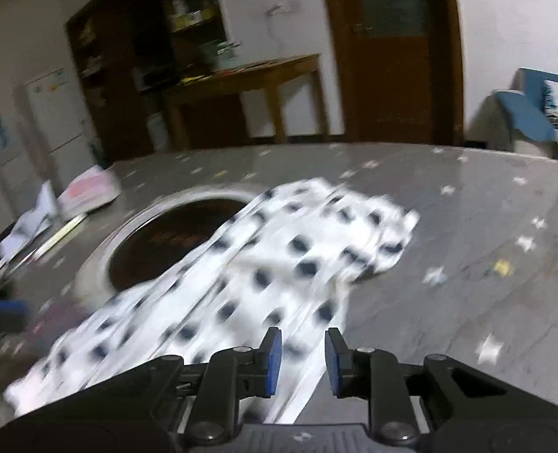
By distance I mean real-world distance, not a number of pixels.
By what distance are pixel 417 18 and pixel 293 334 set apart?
2369 millimetres

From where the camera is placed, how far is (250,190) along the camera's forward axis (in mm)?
528

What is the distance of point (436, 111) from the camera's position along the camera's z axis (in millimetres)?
2066

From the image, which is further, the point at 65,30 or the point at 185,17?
the point at 65,30

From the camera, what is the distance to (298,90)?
2287 millimetres

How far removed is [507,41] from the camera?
1.398 m

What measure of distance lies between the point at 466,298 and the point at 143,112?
12.541 ft

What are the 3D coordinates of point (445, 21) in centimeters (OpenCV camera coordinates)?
(108.2, -142.9, 167.4)

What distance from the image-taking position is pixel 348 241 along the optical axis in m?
0.298

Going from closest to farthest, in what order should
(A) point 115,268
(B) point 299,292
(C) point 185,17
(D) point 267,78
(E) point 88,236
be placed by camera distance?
(B) point 299,292 < (A) point 115,268 < (E) point 88,236 < (D) point 267,78 < (C) point 185,17

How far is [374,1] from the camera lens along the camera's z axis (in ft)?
6.072

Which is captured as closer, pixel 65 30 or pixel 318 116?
pixel 318 116

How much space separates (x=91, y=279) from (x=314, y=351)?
348mm

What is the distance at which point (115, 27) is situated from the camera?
2785 mm

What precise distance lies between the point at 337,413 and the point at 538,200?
397 millimetres

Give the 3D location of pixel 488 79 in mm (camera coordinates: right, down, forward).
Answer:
(1298, -979, 1605)

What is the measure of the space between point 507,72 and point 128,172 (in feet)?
6.965

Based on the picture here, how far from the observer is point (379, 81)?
2150mm

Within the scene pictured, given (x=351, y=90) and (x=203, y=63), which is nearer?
(x=351, y=90)

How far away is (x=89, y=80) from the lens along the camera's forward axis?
3.186 metres

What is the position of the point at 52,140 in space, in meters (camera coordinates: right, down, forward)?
(-2.344, -0.936, 2.698)

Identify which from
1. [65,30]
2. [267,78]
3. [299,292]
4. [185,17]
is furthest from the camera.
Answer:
[65,30]

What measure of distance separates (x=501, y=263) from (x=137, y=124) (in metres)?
3.877
